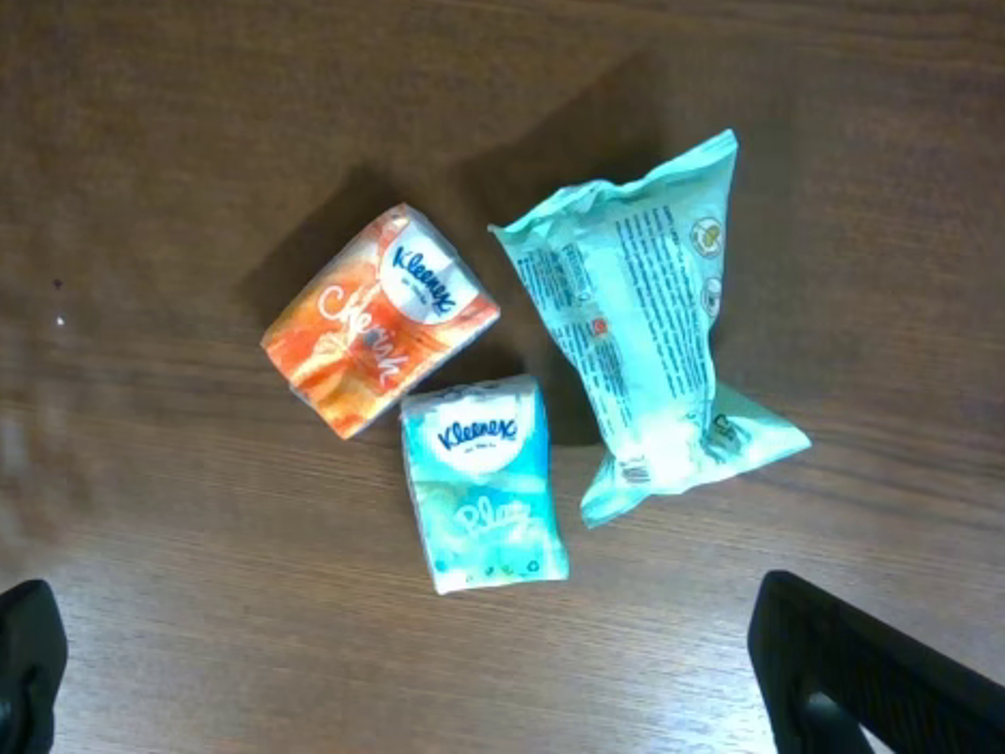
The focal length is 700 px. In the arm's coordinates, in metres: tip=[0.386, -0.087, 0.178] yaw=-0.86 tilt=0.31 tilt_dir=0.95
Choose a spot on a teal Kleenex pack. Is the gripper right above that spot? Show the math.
Teal Kleenex pack: at (475, 428)
Spot straight below the gripper: (444, 392)
Offset right in the image ≈ 0.012 m
Offset up in the image ≈ -0.013 m
Image right, in the arm's axes = (cos(yaw), sin(yaw)) = (cos(-0.86), sin(-0.86)) = (0.652, -0.758)
Image up, in the arm's axes = (-sin(yaw), cos(yaw)) = (0.758, 0.652)
Move = offset right * image right + offset up * image up = 0.012 * (0.652, -0.758) + (-0.013) * (0.758, 0.652) = (-0.002, -0.018) m
Target = tip + move = (0.386, -0.087) + (-0.002, -0.018) = (0.384, -0.105) m
Length of the move = sqrt((-0.002)^2 + (-0.018)^2) = 0.018 m
Lined up (within 0.02 m)? 0.018 < 0.02, so yes
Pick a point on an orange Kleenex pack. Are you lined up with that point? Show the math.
Orange Kleenex pack: at (394, 306)
Spot straight below the gripper: (444, 392)
Offset right in the image ≈ -0.019 m
Offset up in the image ≈ 0.031 m
Image right, in the arm's axes = (cos(yaw), sin(yaw)) = (cos(-0.86), sin(-0.86)) = (0.652, -0.758)
Image up, in the arm's axes = (-sin(yaw), cos(yaw)) = (0.758, 0.652)
Move = offset right * image right + offset up * image up = -0.019 * (0.652, -0.758) + 0.031 * (0.758, 0.652) = (0.011, 0.035) m
Target = tip + move = (0.386, -0.087) + (0.011, 0.035) = (0.397, -0.052) m
Length of the move = sqrt(0.011^2 + 0.035^2) = 0.037 m
Lined up (within 0.02 m)? 0.037 >= 0.02, so no
